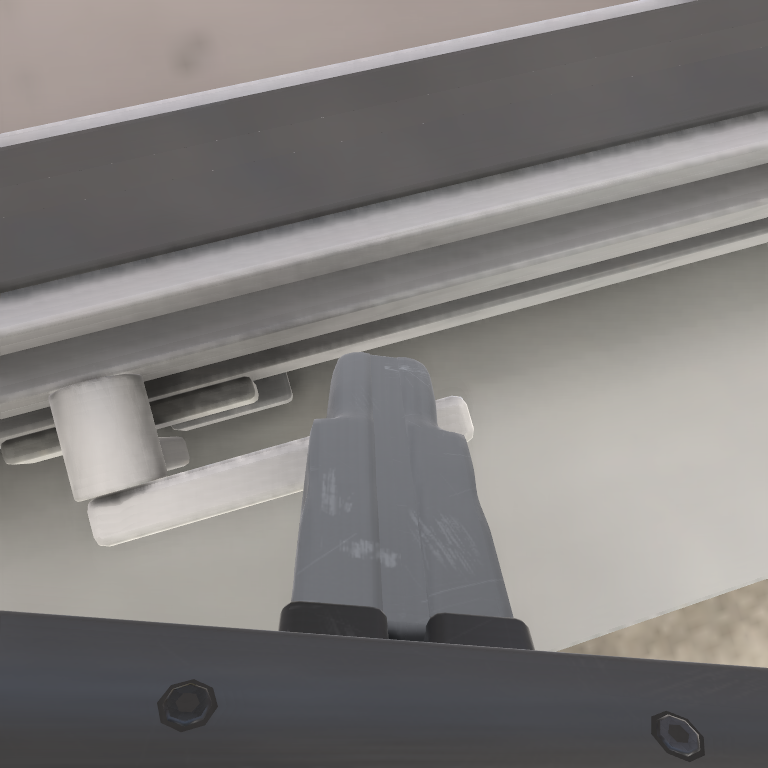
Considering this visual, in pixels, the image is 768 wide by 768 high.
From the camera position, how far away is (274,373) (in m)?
0.210

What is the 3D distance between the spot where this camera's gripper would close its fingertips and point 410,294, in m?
0.032

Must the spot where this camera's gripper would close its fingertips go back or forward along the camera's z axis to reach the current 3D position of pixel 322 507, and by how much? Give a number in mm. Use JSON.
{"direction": "back", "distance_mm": 56}

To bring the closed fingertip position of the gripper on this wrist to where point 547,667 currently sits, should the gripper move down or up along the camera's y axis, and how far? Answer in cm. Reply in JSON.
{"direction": "down", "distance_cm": 2.2}

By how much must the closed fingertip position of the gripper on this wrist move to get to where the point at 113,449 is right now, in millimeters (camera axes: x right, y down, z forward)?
(-59, 9, 1)

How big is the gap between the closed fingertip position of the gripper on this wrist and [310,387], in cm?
9.3

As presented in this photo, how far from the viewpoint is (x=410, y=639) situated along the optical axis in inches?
3.22

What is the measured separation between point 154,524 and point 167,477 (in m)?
0.011

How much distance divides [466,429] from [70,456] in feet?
0.301

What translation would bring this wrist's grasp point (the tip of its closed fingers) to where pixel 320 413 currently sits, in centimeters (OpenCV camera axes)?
(-2.0, 0.5, 8.9)

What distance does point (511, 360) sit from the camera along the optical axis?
25.3cm

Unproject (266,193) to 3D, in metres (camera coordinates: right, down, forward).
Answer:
(-0.024, -0.040, 0.142)

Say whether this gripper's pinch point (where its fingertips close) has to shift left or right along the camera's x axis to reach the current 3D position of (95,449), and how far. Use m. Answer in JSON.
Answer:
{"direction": "left", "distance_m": 0.063}

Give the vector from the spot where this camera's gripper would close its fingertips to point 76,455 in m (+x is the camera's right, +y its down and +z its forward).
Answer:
(-0.068, 0.010, 0.001)

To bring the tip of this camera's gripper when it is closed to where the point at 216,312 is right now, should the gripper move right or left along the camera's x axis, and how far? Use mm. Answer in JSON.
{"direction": "left", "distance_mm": 37}

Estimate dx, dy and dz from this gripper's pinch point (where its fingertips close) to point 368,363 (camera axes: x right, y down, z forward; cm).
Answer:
(-0.1, -1.0, -1.3)

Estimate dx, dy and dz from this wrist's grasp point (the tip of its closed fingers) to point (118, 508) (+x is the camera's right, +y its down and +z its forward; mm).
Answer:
(-59, 23, 3)

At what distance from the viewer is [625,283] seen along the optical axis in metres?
0.260

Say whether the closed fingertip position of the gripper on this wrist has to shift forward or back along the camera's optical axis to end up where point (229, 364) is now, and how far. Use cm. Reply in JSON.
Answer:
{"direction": "forward", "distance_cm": 3.4}

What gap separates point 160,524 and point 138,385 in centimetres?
3.3
